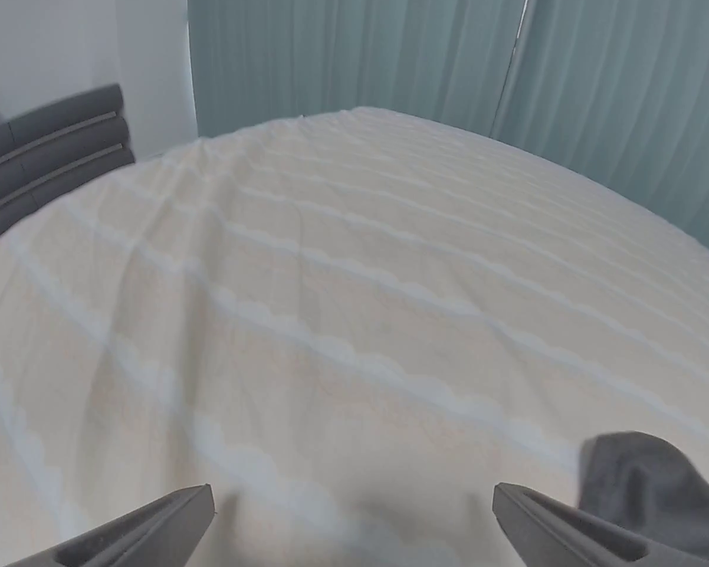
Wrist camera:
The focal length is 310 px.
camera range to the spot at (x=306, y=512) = 9.6 cm.
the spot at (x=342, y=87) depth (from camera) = 135.5 cm.
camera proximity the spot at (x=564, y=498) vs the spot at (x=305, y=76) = The spot at (x=564, y=498).
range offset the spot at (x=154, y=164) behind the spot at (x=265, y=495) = 28.8 cm.
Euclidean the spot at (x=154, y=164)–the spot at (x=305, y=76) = 131.7 cm.
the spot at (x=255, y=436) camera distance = 11.9 cm.
